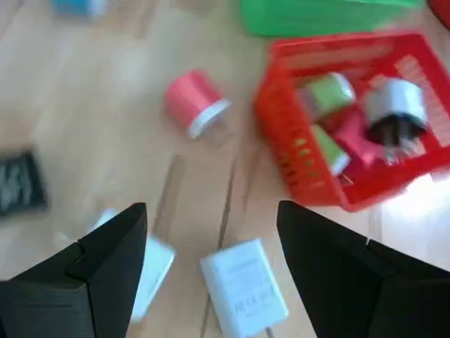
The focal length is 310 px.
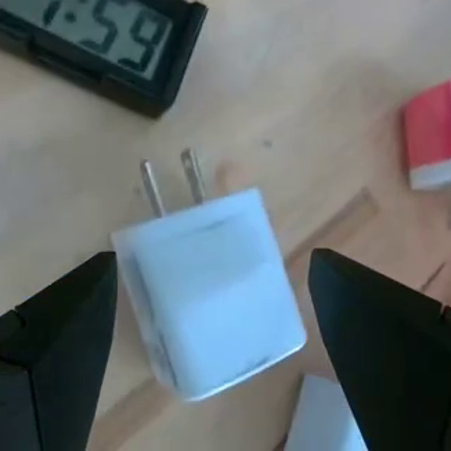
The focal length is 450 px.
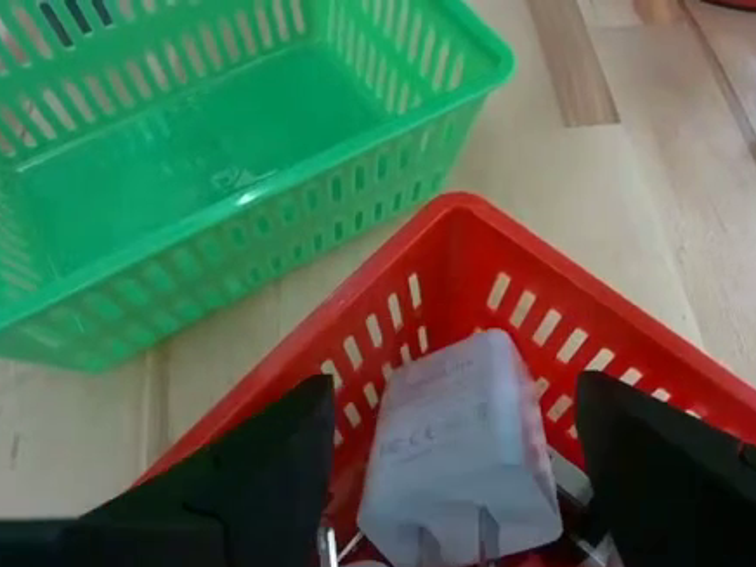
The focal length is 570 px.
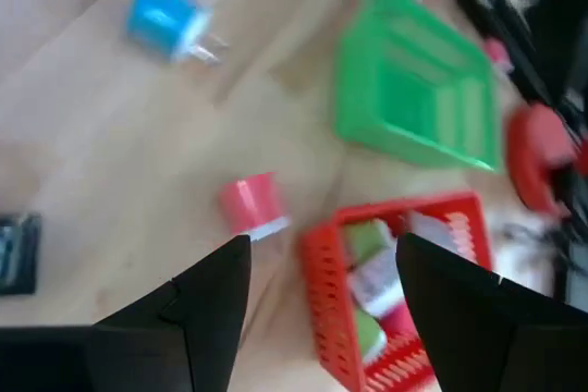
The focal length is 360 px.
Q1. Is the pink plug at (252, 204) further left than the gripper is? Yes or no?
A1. Yes.

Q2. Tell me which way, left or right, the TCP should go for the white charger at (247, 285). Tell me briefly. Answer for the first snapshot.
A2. Right.

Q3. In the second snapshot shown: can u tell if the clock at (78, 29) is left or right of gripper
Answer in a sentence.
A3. The answer is left.

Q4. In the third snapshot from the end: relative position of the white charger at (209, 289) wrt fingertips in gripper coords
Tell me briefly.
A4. Roughly 4 millimetres left, 4 millimetres down and 1 millimetre forward.

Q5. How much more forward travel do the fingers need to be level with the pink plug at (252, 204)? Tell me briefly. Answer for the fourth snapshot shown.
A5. Approximately 89 millimetres.

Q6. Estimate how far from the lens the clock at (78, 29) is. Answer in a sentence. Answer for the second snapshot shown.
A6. The camera is 123 millimetres from the clock at (78, 29).

